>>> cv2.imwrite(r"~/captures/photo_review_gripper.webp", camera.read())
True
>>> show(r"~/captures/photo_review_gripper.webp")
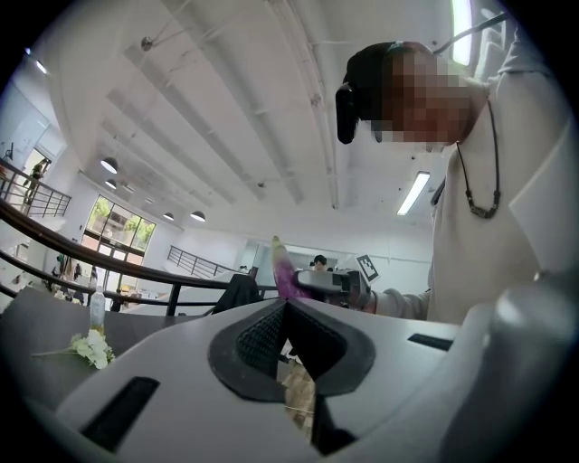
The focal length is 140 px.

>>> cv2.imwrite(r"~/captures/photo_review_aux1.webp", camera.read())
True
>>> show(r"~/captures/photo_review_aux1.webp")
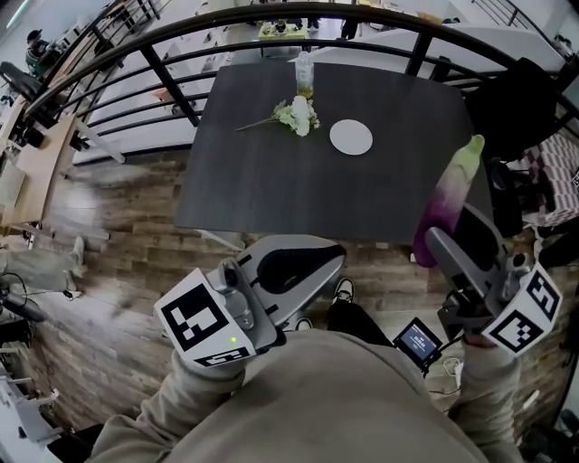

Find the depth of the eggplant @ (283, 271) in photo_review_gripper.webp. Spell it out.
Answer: Twenty-two centimetres.
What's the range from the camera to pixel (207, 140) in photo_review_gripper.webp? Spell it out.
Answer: Two hundred sixty-four centimetres.
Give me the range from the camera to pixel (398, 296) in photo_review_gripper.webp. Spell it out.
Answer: Twenty-three centimetres.
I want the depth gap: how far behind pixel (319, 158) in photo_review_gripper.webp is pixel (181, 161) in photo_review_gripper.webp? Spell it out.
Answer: Sixty-four centimetres.
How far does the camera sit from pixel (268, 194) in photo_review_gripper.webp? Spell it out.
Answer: Four hundred sixty-four centimetres.
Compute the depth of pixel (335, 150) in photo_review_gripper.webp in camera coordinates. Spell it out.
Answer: Two hundred seven centimetres.
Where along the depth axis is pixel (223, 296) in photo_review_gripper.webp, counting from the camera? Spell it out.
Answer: One hundred centimetres.
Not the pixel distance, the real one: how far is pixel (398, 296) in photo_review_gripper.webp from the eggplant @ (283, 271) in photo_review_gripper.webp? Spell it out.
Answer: Twenty-six centimetres.
